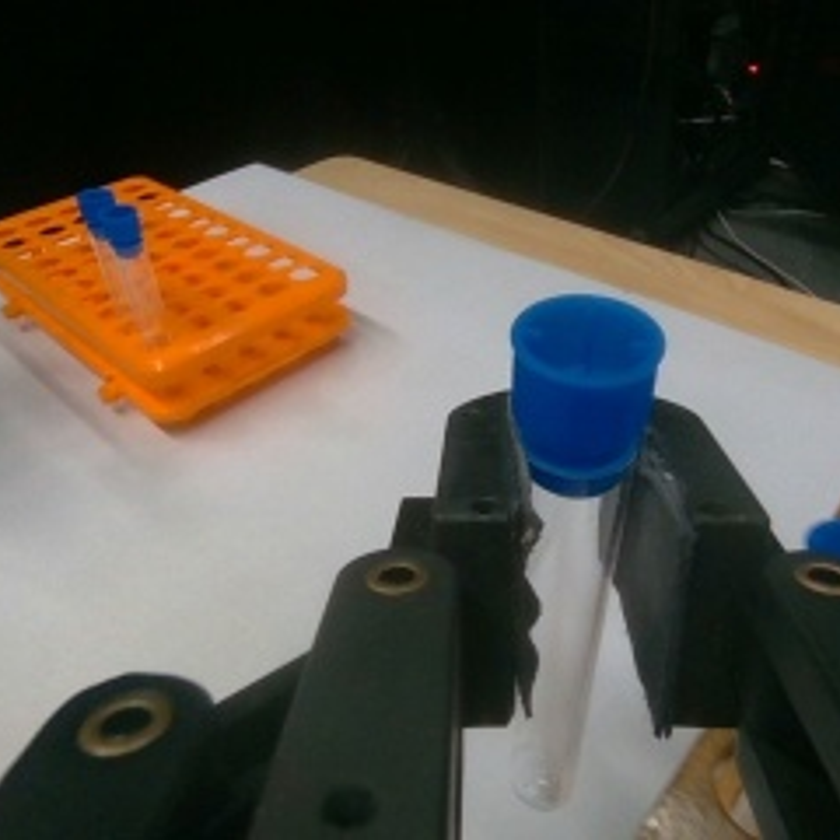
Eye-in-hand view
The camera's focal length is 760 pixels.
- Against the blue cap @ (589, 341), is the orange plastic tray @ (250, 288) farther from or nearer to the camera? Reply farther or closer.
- farther
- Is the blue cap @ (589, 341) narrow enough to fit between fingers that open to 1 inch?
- yep
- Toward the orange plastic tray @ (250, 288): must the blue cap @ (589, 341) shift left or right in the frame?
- left
